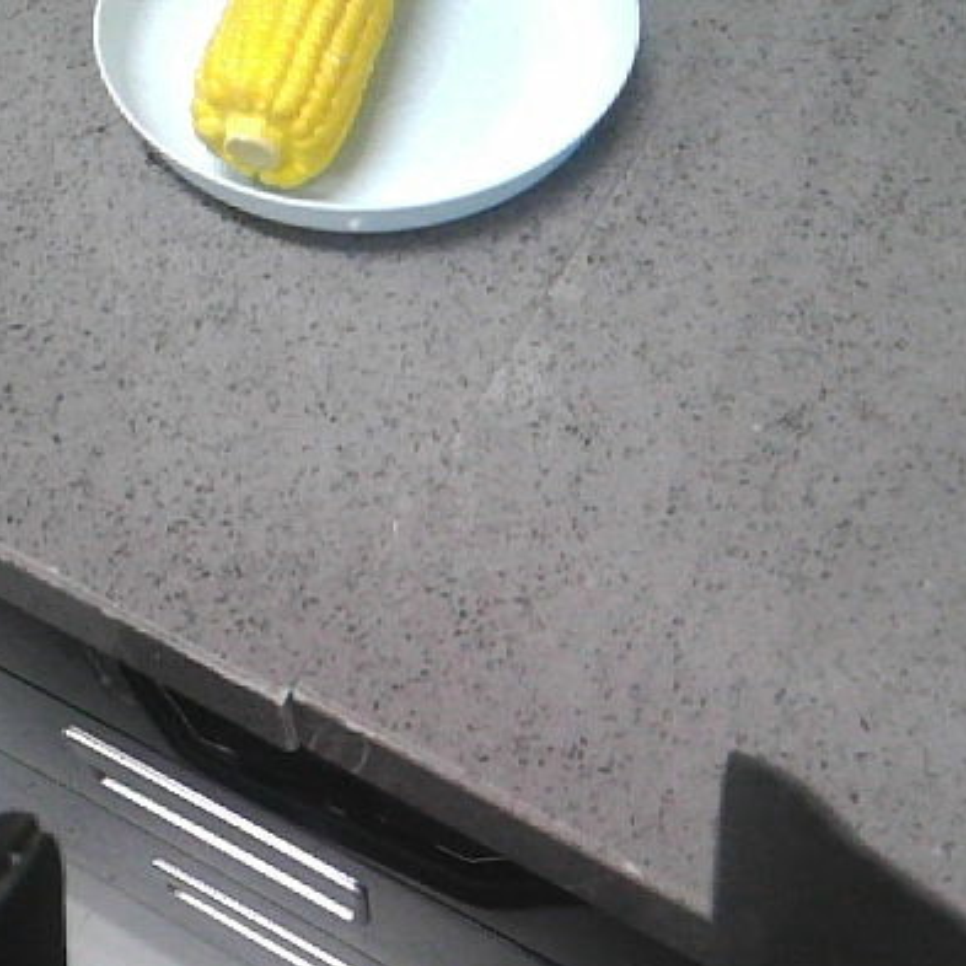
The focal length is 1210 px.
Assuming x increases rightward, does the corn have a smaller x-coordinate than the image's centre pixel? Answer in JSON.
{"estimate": "yes"}
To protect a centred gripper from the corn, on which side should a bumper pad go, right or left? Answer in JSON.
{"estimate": "left"}
